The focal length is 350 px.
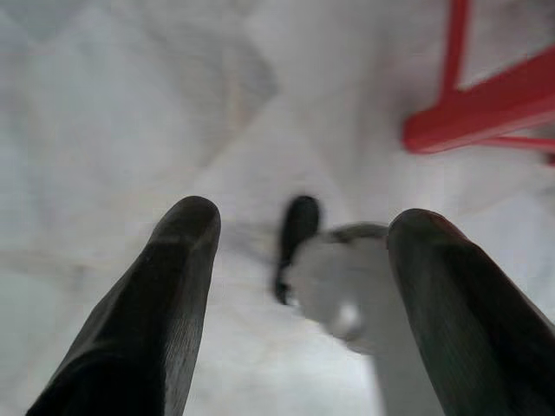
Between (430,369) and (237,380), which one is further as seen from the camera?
(237,380)

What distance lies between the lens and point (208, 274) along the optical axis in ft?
0.323

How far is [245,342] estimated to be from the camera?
0.627 metres

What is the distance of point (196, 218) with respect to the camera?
91mm

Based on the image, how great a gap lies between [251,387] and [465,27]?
27.67 inches

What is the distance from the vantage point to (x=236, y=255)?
2.033ft

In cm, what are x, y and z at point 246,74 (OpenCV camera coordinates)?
(-5.5, -23.2, 61.1)

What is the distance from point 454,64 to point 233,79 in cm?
36.2

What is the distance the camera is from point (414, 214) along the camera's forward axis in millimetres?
102

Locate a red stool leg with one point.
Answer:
[481,107]

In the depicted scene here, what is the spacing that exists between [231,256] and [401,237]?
542mm

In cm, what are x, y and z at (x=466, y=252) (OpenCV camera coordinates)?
(3.9, 1.0, 7.2)

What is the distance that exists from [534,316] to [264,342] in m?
0.614

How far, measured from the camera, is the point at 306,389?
636mm

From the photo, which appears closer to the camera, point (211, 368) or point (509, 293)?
point (509, 293)

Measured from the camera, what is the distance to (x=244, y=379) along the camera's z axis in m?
0.630

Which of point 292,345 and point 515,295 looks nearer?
point 515,295

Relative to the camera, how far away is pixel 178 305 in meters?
0.061
